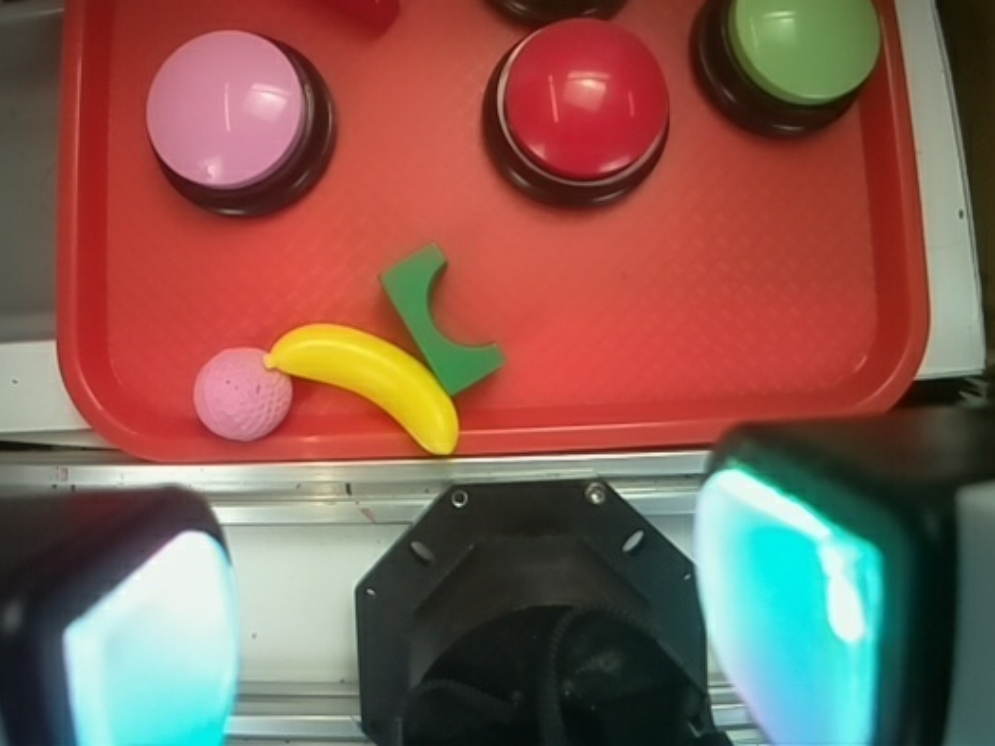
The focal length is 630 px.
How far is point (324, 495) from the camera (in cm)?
30.2
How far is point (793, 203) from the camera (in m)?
0.309
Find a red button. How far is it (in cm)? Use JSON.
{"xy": [579, 101], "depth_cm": 27.4}
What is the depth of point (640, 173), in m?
0.290
